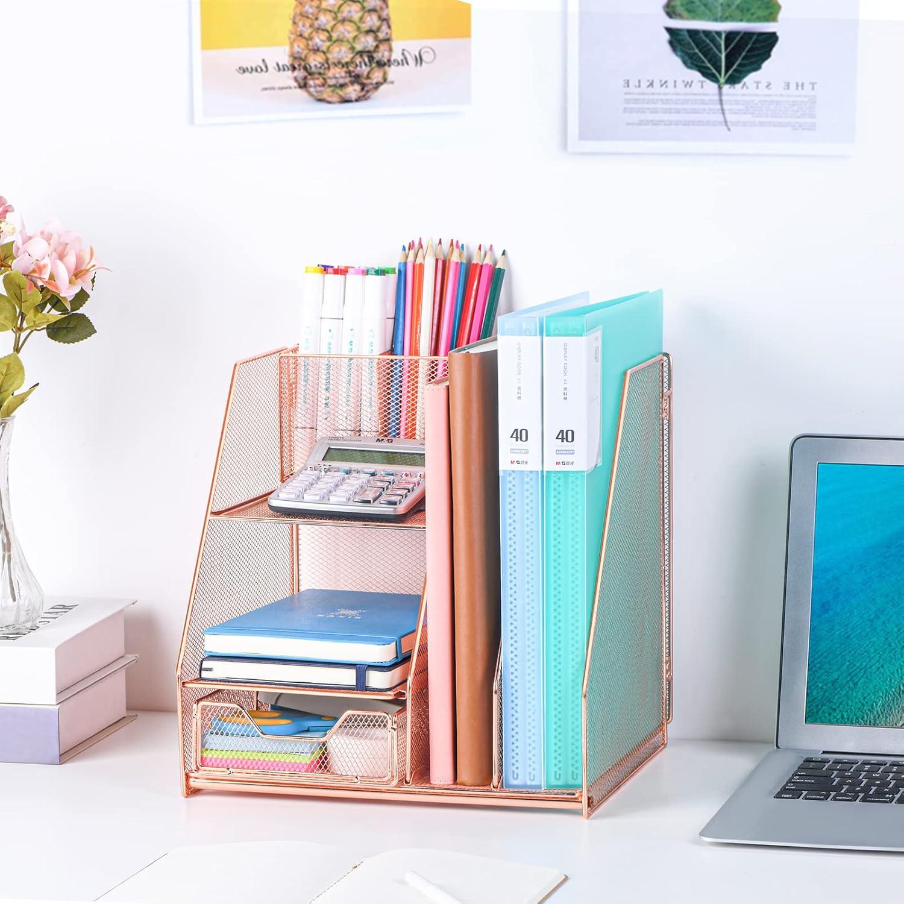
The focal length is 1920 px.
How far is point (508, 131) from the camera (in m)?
1.356
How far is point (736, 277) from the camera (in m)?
1.338
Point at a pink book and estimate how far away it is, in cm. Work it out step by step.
Pixel: (440, 582)
Edge pixels: (437, 381), (443, 783)
Apparent size = √((443 - 437)² + (783 - 381)²) = 402 px
Actual size ≈ 25.2 cm
Distance from the camera = focal length × actual size / apparent size = 1920 × 25.2 / 402 = 120.4 cm
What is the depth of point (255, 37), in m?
1.378
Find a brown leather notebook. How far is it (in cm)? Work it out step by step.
Pixel: (473, 556)
Edge pixels: (473, 343), (473, 784)
Apparent size = 784 - 343 = 441 px
Actual size ≈ 27.6 cm
Distance from the camera = focal length × actual size / apparent size = 1920 × 27.6 / 441 = 120.2 cm
